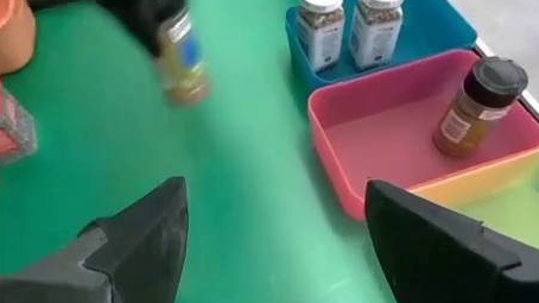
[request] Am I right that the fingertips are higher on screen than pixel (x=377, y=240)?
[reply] yes
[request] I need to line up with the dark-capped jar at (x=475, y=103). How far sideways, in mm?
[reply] 196 millimetres right
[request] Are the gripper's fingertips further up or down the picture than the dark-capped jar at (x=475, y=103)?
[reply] down
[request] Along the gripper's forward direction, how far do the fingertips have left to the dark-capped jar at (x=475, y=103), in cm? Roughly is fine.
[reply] approx. 23 centimetres
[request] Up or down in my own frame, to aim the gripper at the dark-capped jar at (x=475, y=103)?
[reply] down
